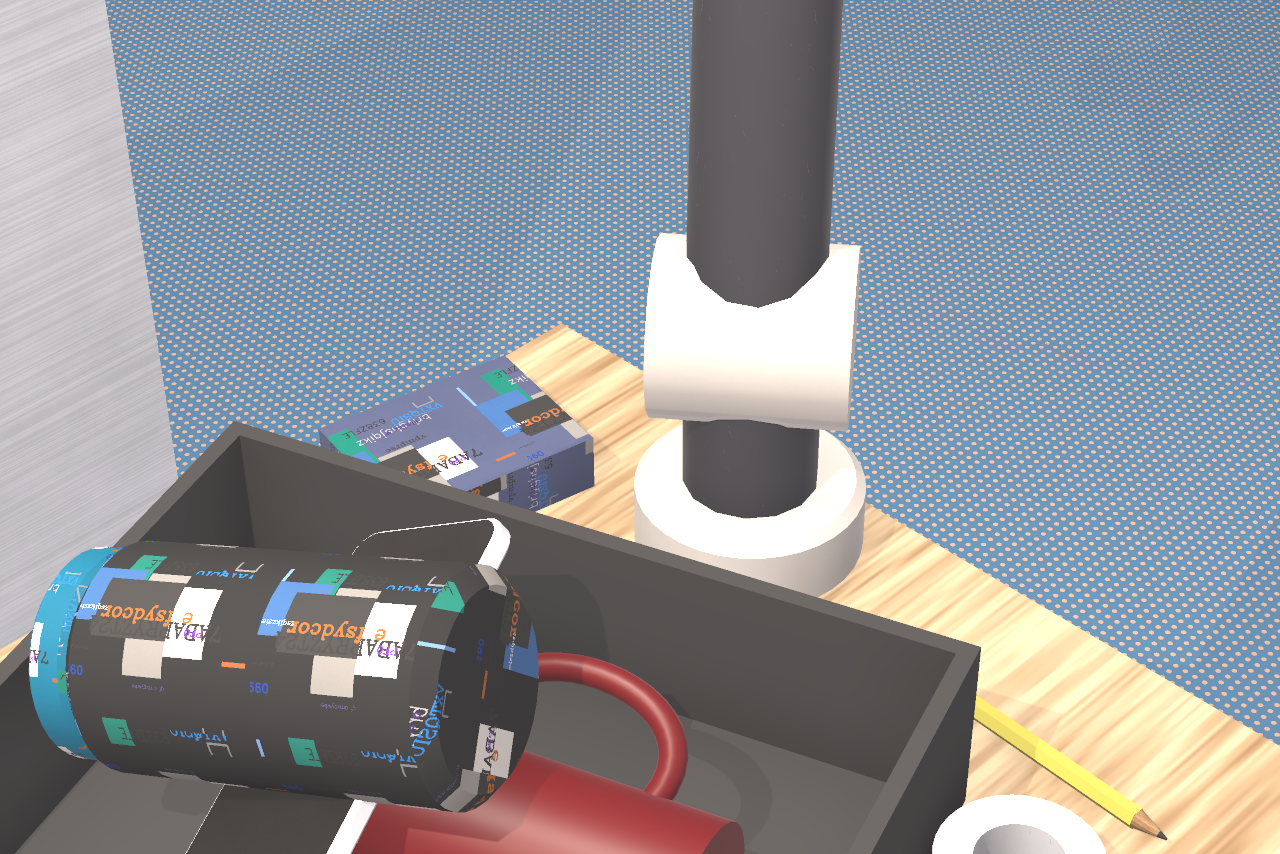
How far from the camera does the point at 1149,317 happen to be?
2.245 metres

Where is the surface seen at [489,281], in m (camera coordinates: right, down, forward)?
(-0.136, -0.131, 2.296)

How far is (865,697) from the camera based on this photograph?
899 mm

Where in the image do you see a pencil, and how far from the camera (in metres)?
(1064, 769), 0.918 metres

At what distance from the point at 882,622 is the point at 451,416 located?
24.6 cm

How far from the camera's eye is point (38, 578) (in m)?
1.492

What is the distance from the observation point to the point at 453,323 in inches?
88.38

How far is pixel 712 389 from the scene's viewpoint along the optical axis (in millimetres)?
940

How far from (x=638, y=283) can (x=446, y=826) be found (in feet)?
4.898

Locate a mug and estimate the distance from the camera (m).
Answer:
(570,796), 0.824 m

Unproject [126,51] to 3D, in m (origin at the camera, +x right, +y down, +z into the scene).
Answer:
(-0.529, -0.387, 2.626)

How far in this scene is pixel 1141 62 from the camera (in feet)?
8.514

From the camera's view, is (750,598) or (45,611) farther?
(750,598)

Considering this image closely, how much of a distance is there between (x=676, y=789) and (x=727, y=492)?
174 millimetres

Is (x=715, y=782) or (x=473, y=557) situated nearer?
(x=473, y=557)

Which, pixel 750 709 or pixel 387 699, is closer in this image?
pixel 387 699

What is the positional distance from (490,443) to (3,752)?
0.823 feet

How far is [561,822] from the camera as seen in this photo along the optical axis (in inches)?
32.11

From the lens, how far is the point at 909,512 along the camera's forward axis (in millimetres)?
2037
